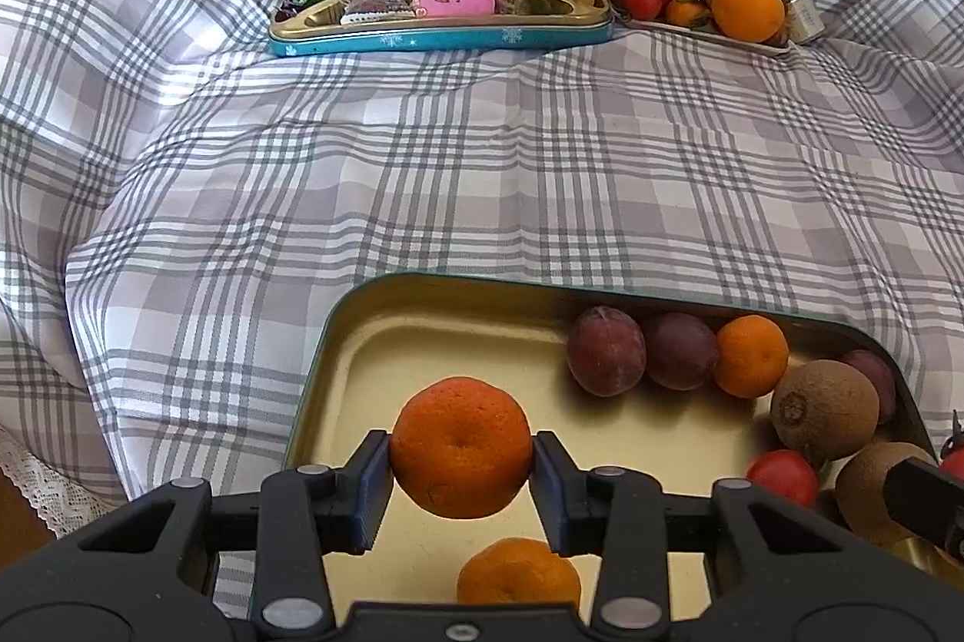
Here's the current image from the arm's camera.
Suppose something hits the kiwi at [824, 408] on the side opposite the mandarin at [460, 439]. Does the kiwi move left or right in the image?
Answer: left
Under the rule 'ignore the mandarin at [460, 439] unless it is the nearer of it and the kiwi to the lens', is the mandarin at [460, 439] ignored?
Answer: no
When rendering a z-buffer whose values increase with distance from the camera, which has the larger value, the kiwi or the mandarin at [460, 439]?
Answer: the kiwi
After a pan to centre the kiwi that goes twice as far as needed, on which side of centre does the kiwi end up, left or right?
Answer: left
